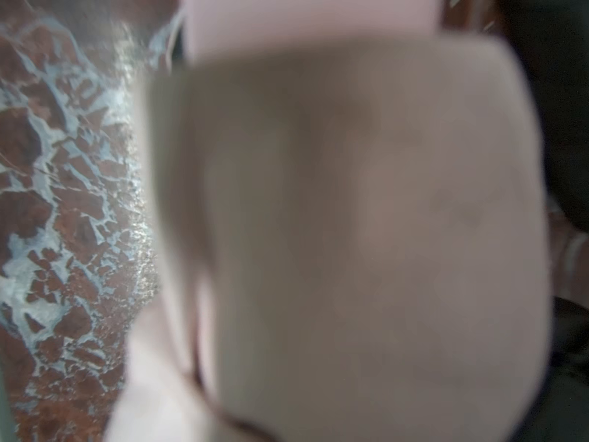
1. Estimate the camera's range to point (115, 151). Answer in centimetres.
12.0 cm
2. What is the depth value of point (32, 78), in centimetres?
11.1 cm
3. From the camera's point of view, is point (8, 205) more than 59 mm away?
Yes
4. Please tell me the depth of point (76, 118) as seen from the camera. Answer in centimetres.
11.5 cm
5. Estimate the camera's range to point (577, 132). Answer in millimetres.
130 mm
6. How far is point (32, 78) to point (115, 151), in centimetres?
4.0 cm
